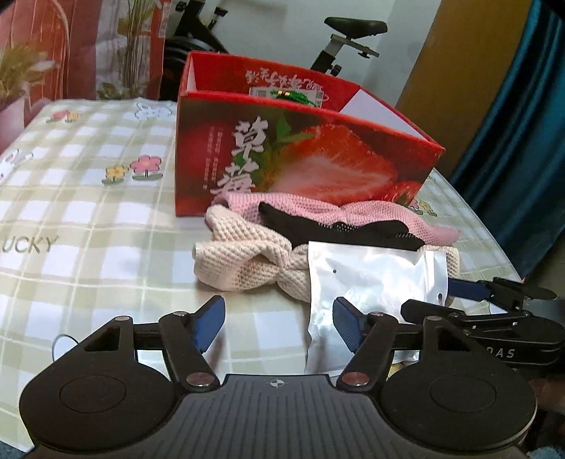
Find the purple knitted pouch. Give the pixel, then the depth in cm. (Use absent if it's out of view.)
absent

